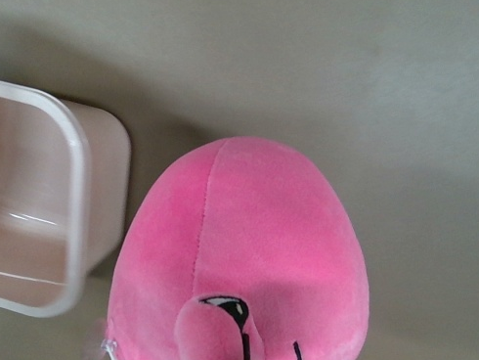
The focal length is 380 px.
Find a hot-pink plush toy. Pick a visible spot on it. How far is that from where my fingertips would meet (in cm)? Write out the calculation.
Where the fingertips would meet: at (219, 353), depth ≈ 16.4 cm
Hot-pink plush toy: at (240, 226), depth ≈ 17.9 cm
Forward = object depth - fingertip depth = 17.9 - 16.4 = 1.5 cm
Right of the fingertips ≈ 0.9 cm
Down from the fingertips ≈ -5.5 cm
Straight-line distance = sqrt(forward^2 + right^2 + down^2) = sqrt(1.5^2 + 0.9^2 + (-5.5)^2) = 5.8 cm
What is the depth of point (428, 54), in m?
0.38
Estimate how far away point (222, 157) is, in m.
0.21
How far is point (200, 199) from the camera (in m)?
0.19
